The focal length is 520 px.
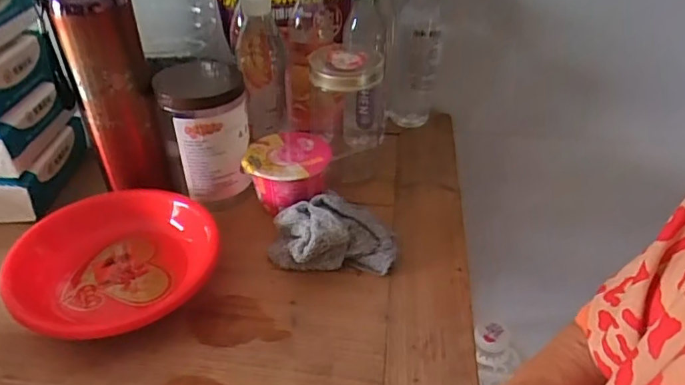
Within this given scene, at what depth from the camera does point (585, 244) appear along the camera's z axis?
101.3 centimetres

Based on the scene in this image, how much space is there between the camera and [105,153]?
1.853ft

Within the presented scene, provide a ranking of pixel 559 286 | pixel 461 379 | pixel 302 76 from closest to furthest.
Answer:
pixel 461 379, pixel 302 76, pixel 559 286

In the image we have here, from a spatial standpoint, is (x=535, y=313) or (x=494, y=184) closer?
(x=494, y=184)

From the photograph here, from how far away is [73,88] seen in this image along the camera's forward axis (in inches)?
20.79

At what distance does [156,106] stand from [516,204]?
0.627m

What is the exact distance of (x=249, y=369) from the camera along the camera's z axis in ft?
1.485

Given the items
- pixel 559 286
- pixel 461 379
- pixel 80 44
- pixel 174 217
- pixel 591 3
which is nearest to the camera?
pixel 461 379

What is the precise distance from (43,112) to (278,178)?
0.936 feet

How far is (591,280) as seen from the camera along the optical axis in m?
1.063

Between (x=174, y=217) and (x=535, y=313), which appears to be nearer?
(x=174, y=217)

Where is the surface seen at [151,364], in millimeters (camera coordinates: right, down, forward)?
(-166, 149, 453)

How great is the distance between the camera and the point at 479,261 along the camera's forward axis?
3.286 ft

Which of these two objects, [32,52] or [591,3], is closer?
[32,52]

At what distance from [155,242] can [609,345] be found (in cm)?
43.6

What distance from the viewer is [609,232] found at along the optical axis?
39.28 inches

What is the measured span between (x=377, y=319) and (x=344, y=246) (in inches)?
3.23

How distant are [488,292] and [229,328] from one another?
0.702 meters

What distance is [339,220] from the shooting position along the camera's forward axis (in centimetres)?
54.4

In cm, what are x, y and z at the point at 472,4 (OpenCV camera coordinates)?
(17.7, -25.6, 70.9)

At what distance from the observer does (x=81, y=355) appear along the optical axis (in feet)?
1.496

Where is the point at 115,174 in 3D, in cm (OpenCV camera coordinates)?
(-25.5, -2.0, 58.8)

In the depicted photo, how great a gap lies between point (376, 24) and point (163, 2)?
1.045 feet
